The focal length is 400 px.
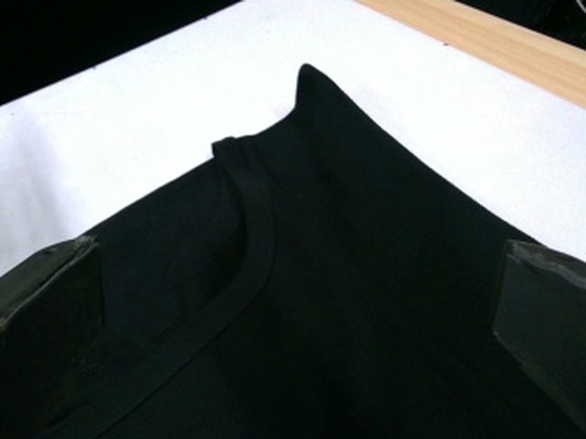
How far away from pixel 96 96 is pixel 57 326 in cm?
33.3

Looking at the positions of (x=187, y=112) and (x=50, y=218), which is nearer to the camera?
(x=50, y=218)

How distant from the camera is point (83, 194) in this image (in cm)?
26.8

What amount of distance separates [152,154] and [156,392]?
17.2cm

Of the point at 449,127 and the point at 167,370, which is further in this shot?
the point at 449,127

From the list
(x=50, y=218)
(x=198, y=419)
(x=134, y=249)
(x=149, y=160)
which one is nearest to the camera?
(x=198, y=419)

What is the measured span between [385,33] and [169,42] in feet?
0.675

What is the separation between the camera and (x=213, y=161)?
27.5cm

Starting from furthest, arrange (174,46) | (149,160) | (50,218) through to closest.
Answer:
(174,46)
(149,160)
(50,218)

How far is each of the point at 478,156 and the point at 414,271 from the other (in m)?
0.099

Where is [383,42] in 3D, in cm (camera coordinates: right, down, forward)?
(7.7, -15.2, 34.9)

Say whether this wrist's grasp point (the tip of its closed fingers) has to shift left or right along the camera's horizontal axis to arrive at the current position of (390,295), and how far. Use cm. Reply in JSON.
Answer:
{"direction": "right", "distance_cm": 5.1}

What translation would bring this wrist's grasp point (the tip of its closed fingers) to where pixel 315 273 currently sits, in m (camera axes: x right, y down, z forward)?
(0.014, 0.022, 0.104)

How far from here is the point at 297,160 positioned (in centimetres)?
26.8

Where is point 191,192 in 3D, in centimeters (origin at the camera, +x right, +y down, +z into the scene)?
(-6.8, -1.8, 25.9)

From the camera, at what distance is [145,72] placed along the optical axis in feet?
1.173

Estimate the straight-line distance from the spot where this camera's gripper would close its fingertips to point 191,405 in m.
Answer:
0.113

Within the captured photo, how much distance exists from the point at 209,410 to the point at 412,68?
0.286m

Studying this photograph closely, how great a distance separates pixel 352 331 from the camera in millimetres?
196

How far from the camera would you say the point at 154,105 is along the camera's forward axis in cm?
32.5

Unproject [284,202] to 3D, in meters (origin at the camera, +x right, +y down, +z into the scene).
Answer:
(-0.006, -0.011, 0.247)

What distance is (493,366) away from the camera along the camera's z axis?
18.2cm

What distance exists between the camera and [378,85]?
0.314 meters

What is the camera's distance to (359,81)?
320mm

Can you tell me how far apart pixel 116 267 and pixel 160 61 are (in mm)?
229

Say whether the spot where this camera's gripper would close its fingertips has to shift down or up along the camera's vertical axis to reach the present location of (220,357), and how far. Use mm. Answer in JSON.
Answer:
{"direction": "down", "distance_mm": 61}

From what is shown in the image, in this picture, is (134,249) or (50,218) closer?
(134,249)
